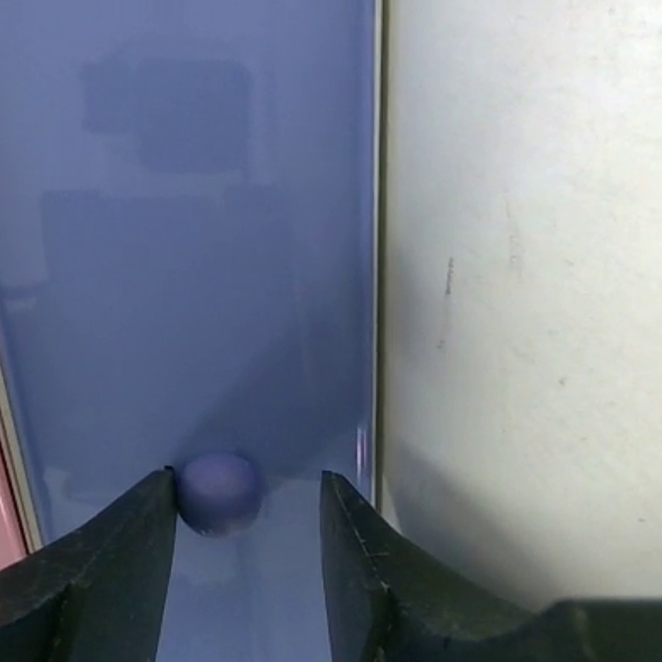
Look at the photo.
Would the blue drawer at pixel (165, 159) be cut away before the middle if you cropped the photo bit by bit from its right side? no
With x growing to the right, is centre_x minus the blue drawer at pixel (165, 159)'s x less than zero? no
